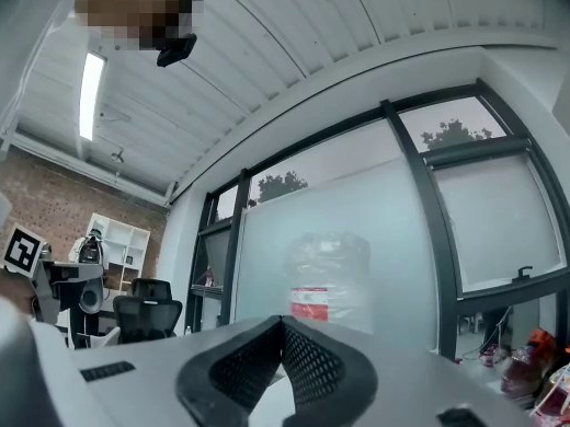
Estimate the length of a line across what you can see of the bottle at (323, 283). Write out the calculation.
True size ≈ 22.1 cm
Edge pixels: (289, 285), (368, 281)
Size in pixels = √((368 - 289)² + (285 - 281)²) = 79 px
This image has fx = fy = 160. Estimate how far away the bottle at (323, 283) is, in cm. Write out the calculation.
Depth = focal length · true size / size in pixels = 160 · 22.1 / 79 = 44.8 cm
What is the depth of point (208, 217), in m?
2.442
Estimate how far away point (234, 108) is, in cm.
145.4
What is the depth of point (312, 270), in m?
0.429
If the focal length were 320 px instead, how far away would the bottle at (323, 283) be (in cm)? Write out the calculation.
Depth = focal length · true size / size in pixels = 320 · 22.1 / 79 = 89.5 cm
